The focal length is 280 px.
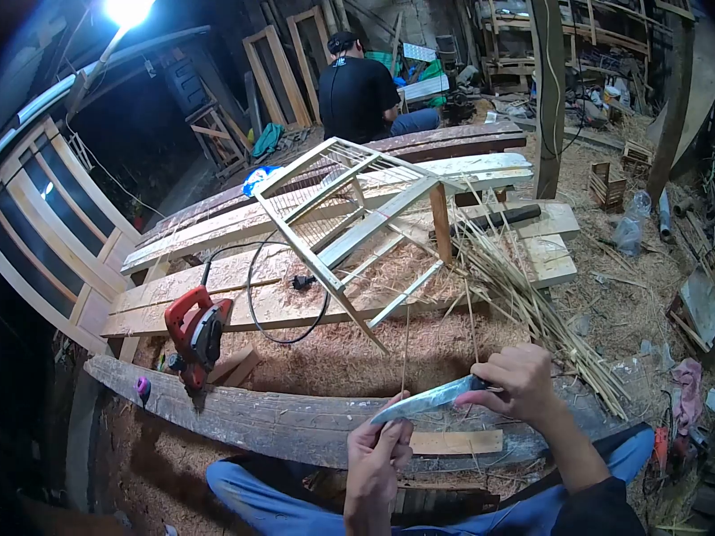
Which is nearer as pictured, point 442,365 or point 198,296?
point 198,296

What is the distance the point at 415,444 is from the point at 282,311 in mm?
413

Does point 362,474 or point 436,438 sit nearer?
point 362,474

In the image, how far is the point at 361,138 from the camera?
1270 mm

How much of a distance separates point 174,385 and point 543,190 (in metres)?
1.56

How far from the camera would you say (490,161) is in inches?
27.09

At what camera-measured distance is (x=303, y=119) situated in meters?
2.75

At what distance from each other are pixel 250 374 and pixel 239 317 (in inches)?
17.43

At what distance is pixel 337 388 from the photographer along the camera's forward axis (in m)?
0.86

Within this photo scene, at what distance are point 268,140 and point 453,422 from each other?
3.04 metres

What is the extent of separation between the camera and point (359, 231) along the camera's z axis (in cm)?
35.0

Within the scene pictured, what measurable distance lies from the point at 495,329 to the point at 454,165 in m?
0.59

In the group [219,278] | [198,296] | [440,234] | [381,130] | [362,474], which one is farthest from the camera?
[381,130]

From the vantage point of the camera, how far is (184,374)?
0.53 m

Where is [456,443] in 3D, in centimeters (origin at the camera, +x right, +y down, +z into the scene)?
(14.3, 26.1, 32.6)

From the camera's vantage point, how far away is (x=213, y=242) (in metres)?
0.96

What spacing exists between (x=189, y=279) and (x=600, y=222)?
1892 mm

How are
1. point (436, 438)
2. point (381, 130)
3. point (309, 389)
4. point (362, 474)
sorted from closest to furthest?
point (362, 474) → point (436, 438) → point (309, 389) → point (381, 130)

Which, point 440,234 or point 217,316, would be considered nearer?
point 440,234

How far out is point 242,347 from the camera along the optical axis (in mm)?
1066

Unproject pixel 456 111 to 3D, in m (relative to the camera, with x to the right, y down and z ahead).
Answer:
(0.808, -1.325, 1.924)

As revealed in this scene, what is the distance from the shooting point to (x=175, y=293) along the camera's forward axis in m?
0.82

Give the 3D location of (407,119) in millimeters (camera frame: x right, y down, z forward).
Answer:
(282, -874, 1424)
